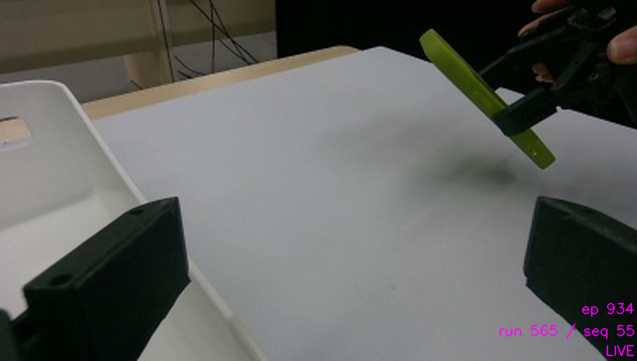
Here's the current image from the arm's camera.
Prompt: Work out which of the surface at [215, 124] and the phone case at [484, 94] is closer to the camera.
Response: phone case at [484, 94]

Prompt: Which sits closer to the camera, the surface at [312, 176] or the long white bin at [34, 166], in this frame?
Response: long white bin at [34, 166]

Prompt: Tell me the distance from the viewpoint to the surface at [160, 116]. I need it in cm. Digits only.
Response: 40.9

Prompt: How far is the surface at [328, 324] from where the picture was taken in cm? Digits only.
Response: 21.4

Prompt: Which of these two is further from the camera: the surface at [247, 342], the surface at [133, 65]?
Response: surface at [133, 65]

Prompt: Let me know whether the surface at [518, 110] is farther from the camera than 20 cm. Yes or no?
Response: Yes

